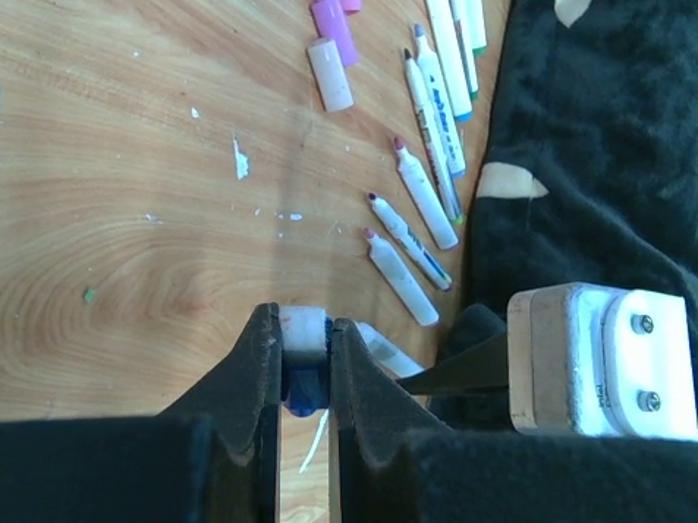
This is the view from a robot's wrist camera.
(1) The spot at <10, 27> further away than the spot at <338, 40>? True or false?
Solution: false
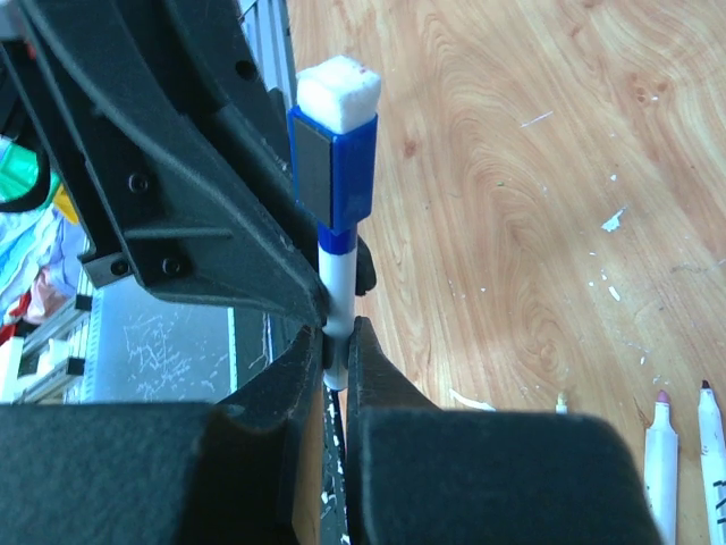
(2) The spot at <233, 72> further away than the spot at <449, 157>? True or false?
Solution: false
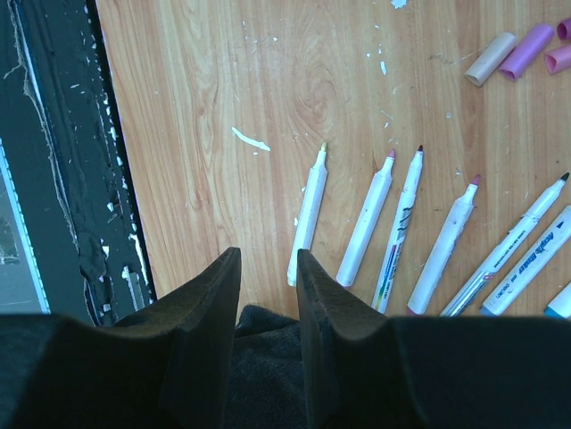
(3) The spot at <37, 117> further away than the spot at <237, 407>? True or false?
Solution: true
